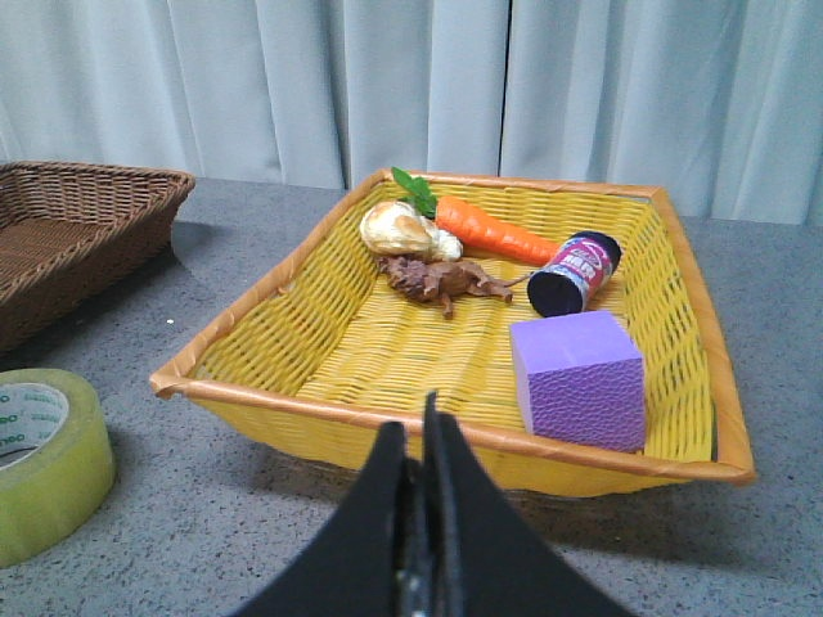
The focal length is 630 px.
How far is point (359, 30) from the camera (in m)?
0.700
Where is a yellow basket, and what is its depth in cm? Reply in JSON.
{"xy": [318, 356], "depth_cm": 45.4}
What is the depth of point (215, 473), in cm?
37.7
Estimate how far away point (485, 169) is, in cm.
74.5
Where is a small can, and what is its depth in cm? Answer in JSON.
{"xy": [561, 288], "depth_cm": 48.8}
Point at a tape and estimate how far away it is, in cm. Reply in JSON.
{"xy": [55, 450], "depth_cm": 32.7}
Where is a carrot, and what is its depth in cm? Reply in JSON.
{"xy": [479, 230], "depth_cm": 58.7}
